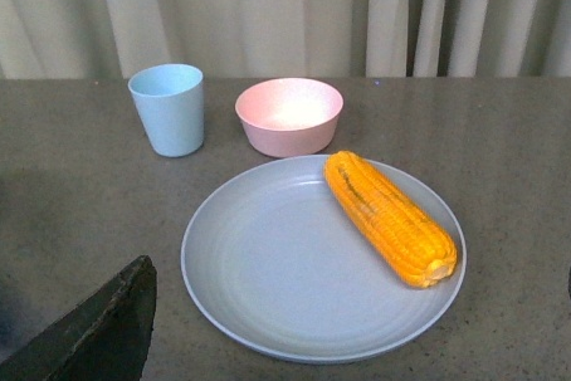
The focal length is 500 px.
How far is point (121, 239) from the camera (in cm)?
44.5
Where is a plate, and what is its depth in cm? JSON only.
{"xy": [282, 272], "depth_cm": 40.4}
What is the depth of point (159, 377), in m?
0.332
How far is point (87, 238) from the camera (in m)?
0.447
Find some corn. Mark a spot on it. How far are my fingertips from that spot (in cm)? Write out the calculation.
Where the fingertips would meet: pixel (358, 267), depth ≈ 10.0 cm
Corn: pixel (418, 249), depth ≈ 37.1 cm
Forward = object depth − fingertip depth = 37.1 − 10.0 = 27.1 cm
Right of the fingertips ≈ 6.5 cm
Down from the fingertips ≈ 4.7 cm
Total distance = √(forward² + right² + down²) = √(27.1² + 6.5² + 4.7²) = 28.3 cm
